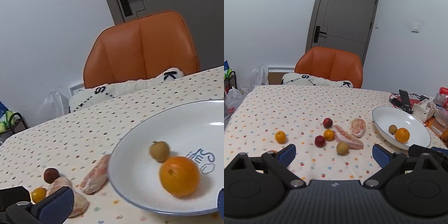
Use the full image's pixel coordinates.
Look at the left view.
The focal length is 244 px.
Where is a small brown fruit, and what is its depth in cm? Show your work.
Location: (159, 151)
Opposite edges: (152, 158), (166, 143)
Span in pixels = √((166 − 152)² + (158 − 143)²) = 21 px
Physical span ≈ 2.6 cm
Depth = focal length × physical span / span in pixels = 244 × 2.6 / 21 = 30.2 cm
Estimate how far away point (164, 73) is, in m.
0.786
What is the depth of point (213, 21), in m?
1.653
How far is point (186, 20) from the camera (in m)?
1.648
